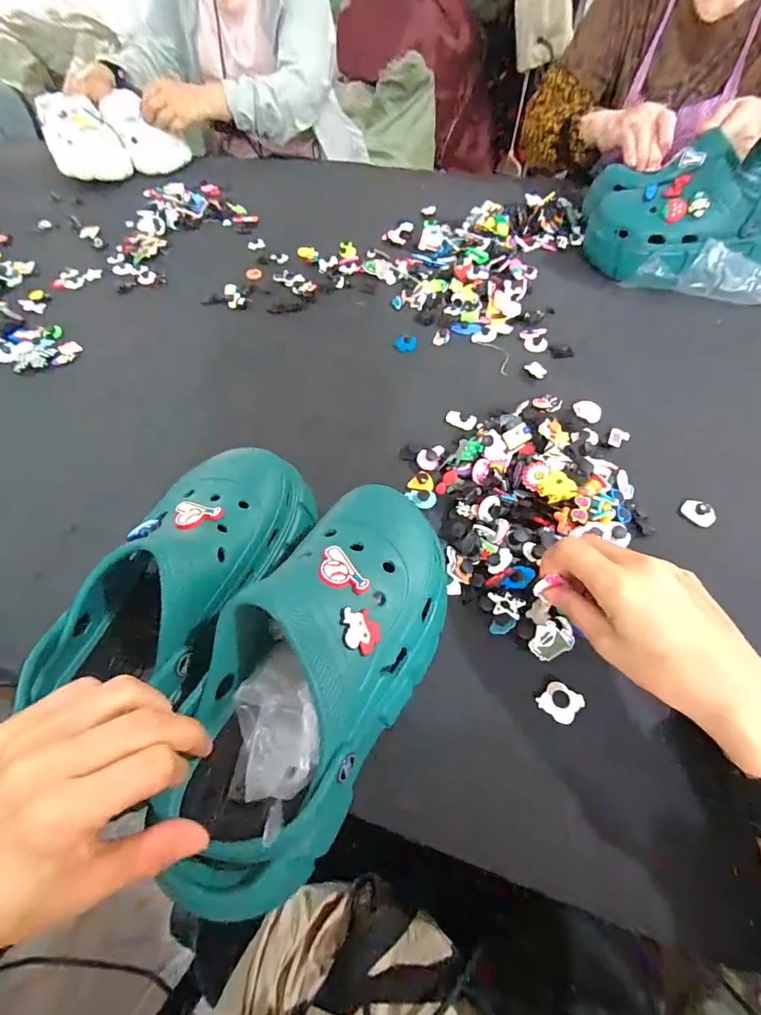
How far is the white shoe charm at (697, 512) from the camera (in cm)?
39.0
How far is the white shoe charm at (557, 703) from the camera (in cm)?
30.8
